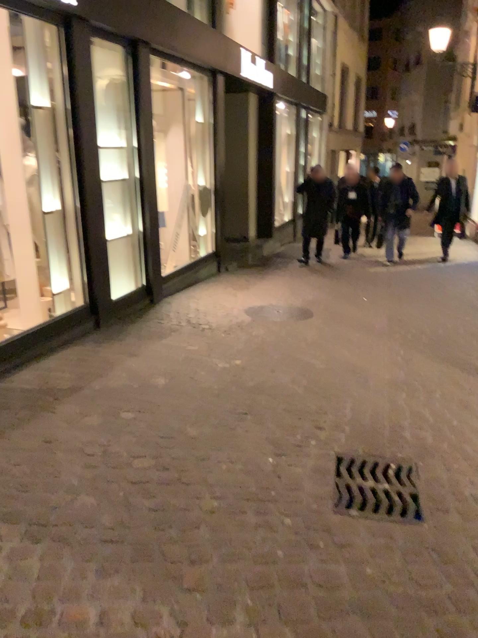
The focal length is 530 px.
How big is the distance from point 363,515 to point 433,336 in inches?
113

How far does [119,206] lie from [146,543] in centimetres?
344

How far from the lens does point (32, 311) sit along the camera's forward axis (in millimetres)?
4141

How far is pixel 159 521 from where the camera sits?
82.1 inches

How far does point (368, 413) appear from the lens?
310 centimetres

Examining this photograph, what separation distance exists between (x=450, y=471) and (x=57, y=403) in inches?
86.1

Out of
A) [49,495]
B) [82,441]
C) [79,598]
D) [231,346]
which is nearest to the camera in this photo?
[79,598]

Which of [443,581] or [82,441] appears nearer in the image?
[443,581]

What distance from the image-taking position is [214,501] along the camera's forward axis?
7.32ft

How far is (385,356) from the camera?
4.12m

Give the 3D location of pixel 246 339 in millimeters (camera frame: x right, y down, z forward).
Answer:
(71, 227, 4441)

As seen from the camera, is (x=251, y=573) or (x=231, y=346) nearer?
(x=251, y=573)

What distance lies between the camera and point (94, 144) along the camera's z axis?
14.4 ft

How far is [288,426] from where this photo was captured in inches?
115

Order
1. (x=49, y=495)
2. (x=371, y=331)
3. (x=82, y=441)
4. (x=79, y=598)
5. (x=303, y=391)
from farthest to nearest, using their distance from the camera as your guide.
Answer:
(x=371, y=331), (x=303, y=391), (x=82, y=441), (x=49, y=495), (x=79, y=598)

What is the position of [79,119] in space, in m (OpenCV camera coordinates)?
(-1.28, -1.56, 4.27)

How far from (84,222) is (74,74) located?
1.15 metres

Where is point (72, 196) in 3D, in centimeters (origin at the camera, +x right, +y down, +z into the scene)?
(-138, -96, 440)

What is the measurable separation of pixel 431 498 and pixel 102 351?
8.57 ft

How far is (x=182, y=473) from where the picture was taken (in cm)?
243

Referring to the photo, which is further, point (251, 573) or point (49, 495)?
point (49, 495)

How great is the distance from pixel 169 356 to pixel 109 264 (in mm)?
1262

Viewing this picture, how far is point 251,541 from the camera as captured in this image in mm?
1988
